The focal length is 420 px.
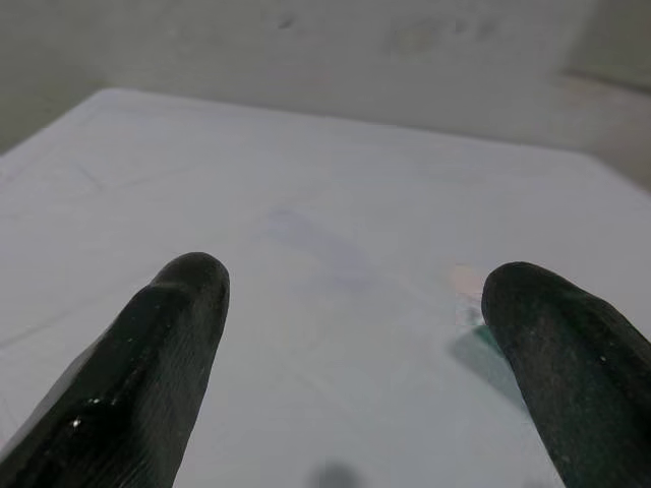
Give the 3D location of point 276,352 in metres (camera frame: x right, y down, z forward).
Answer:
(-0.029, 0.060, 0.229)

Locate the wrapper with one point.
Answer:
[469, 306]

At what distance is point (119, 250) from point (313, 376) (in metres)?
0.16

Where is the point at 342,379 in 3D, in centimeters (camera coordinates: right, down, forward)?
(0.7, 7.2, 22.1)

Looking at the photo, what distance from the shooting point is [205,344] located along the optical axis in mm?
85

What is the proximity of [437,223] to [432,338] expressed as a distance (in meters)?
0.17

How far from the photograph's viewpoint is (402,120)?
0.86 meters

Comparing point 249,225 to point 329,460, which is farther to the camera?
point 249,225

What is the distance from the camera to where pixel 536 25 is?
2.652 feet

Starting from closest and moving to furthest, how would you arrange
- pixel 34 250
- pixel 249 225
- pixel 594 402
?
pixel 594 402 < pixel 34 250 < pixel 249 225

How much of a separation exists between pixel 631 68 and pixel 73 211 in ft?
3.45

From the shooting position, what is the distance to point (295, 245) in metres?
0.32

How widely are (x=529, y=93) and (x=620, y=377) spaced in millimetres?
949

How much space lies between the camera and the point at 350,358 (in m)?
0.23

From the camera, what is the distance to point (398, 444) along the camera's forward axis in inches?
7.68

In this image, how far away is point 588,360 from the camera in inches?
2.61

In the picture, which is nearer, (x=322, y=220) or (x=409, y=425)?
(x=409, y=425)

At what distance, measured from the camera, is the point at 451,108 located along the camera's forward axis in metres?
0.86
